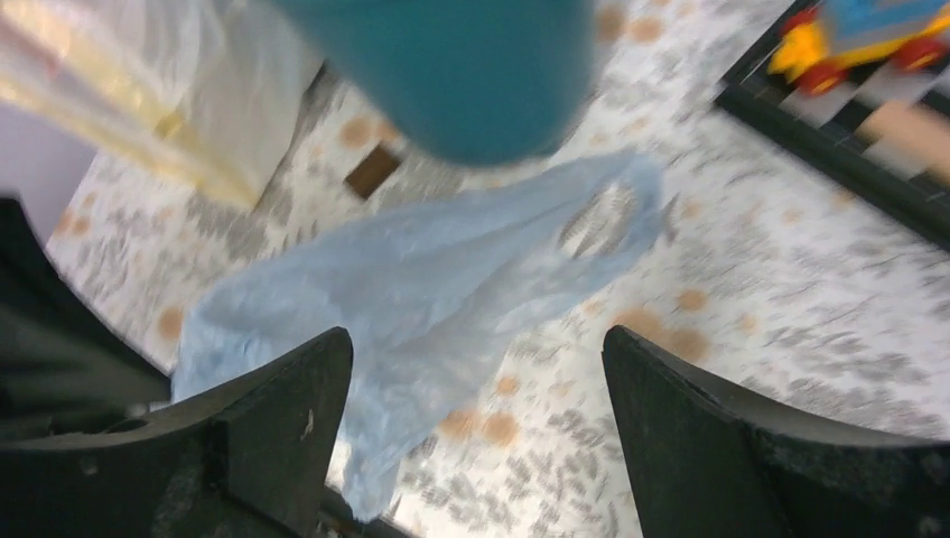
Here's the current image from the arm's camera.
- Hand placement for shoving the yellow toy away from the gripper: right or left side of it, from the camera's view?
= left
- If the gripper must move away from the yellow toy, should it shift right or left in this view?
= left
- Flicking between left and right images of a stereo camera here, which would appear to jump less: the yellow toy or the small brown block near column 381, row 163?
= the small brown block
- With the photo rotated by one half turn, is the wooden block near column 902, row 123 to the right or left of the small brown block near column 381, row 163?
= left
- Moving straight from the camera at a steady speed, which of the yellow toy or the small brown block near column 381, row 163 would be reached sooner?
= the yellow toy
